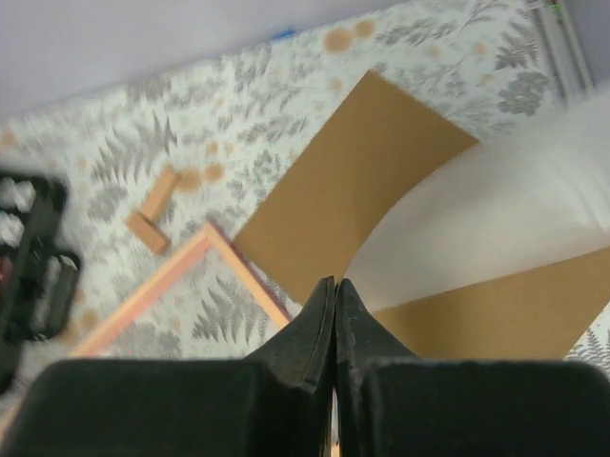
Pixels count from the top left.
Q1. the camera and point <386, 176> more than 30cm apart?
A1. yes

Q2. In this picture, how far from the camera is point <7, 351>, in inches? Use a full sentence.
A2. Measured from the camera, point <7, 351> is 23.9in away.

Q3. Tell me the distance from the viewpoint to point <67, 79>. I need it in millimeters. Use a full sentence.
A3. Point <67, 79> is at a depth of 644mm.

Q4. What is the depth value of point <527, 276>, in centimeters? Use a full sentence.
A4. The distance from the camera to point <527, 276> is 46.0cm.

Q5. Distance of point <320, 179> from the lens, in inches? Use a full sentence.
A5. The estimated depth of point <320, 179> from the camera is 21.8in.

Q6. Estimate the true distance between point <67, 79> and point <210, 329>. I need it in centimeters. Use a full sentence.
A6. The straight-line distance between point <67, 79> and point <210, 329> is 43.4cm.

